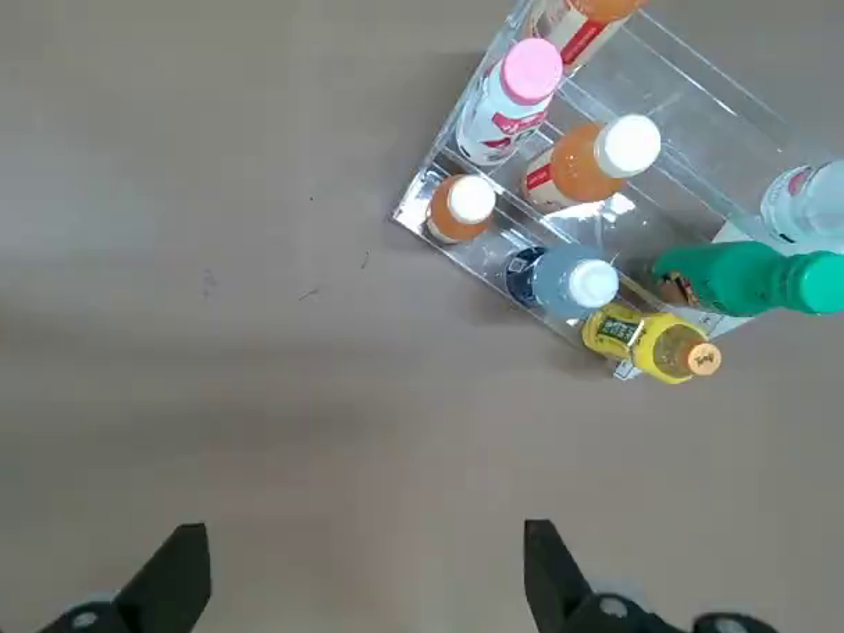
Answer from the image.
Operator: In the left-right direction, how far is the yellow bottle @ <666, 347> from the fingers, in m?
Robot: Right 0.250 meters.
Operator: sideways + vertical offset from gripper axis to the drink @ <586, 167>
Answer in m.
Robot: Right 0.144 meters, then up 0.150 meters.
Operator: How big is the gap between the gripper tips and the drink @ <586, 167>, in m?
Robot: About 0.332 meters.
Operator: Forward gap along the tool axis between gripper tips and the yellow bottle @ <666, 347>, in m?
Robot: About 0.338 meters.
